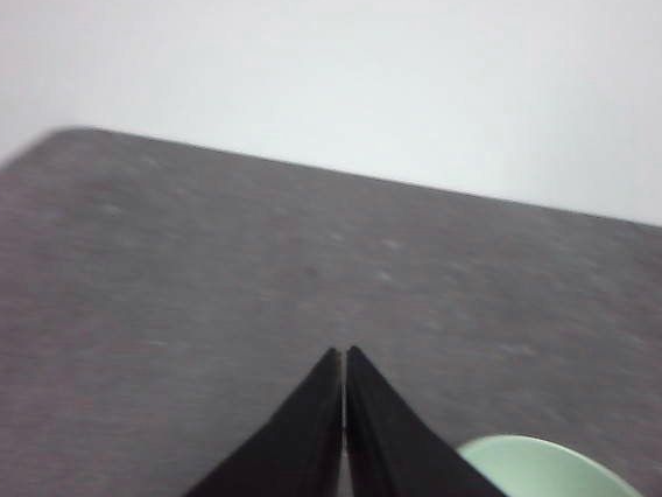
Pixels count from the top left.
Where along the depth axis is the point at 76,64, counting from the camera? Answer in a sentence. The point at 76,64 sits 26.6 inches from the camera.
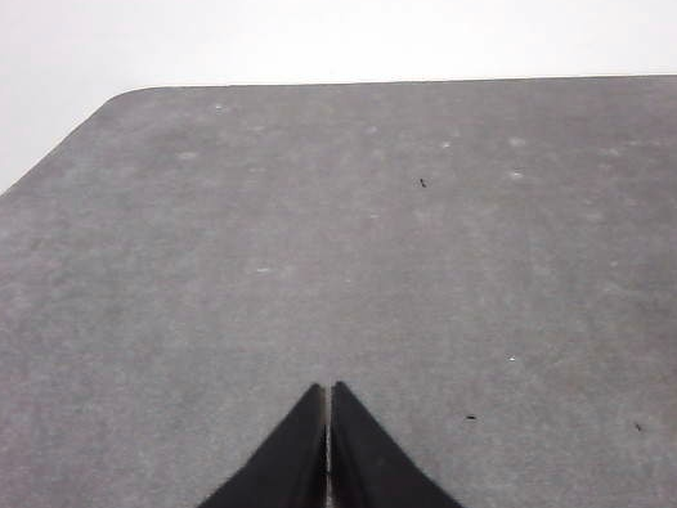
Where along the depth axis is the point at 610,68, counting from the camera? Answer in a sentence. The point at 610,68 sits 27.8 inches from the camera.
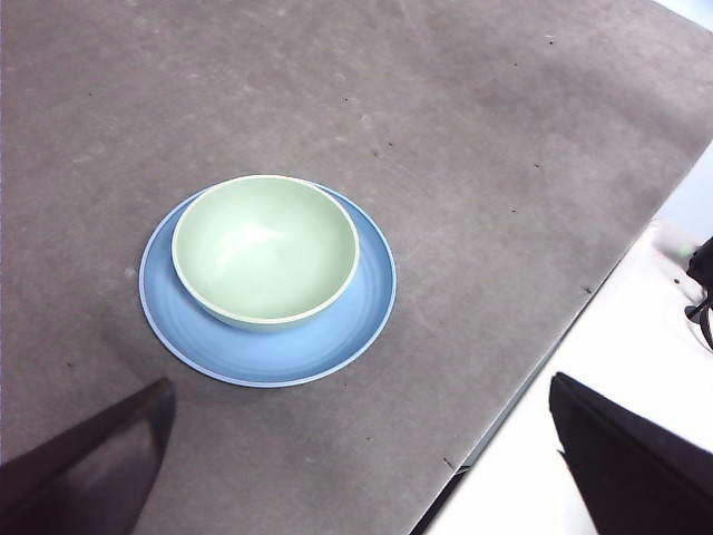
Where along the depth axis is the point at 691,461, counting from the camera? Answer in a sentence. The point at 691,461 sits 3.2 inches from the camera.
